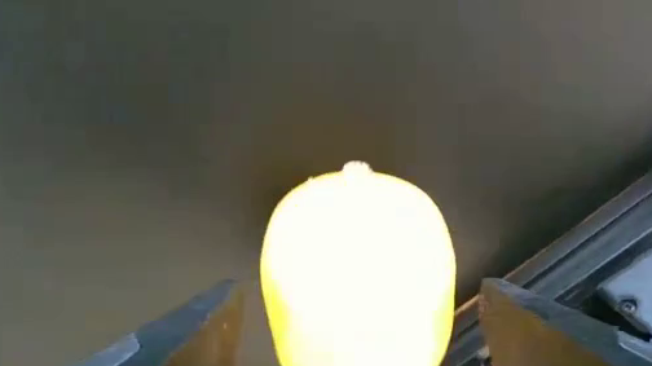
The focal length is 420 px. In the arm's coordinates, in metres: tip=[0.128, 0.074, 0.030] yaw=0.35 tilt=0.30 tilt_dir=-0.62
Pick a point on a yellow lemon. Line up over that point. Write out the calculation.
Yellow lemon: at (357, 285)
Going straight down, the gripper lands at: (371, 305)
Error right in the image ~ -0.005 m
Error up in the image ~ 0.012 m
Image right, in the arm's axes = (cos(yaw), sin(yaw)) = (cos(0.35), sin(0.35)) = (0.939, 0.343)
Image up, in the arm's axes = (-sin(yaw), cos(yaw)) = (-0.343, 0.939)
Move = error right * image right + error up * image up = -0.005 * (0.939, 0.343) + 0.012 * (-0.343, 0.939) = (-0.009, 0.010) m
Goal = tip + move = (0.128, 0.074) + (-0.009, 0.010) = (0.119, 0.084) m
Length of the move = sqrt((-0.009)**2 + 0.010**2) = 0.013 m
Lined up to begin with (within 0.02 m)? 0.013 < 0.02, so yes
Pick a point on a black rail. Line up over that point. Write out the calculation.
Black rail: at (644, 206)
Going straight down, the gripper lands at: (371, 305)
Error right in the image ~ 0.118 m
Error up in the image ~ -0.004 m
Image right, in the arm's axes = (cos(yaw), sin(yaw)) = (cos(0.35), sin(0.35)) = (0.939, 0.343)
Image up, in the arm's axes = (-sin(yaw), cos(yaw)) = (-0.343, 0.939)
Move = error right * image right + error up * image up = 0.118 * (0.939, 0.343) + (-0.004) * (-0.343, 0.939) = (0.112, 0.037) m
Goal = tip + move = (0.128, 0.074) + (0.112, 0.037) = (0.240, 0.111) m
Length of the move = sqrt(0.112**2 + 0.037**2) = 0.118 m
Lined up to begin with (within 0.02 m)? 0.118 >= 0.02, so no
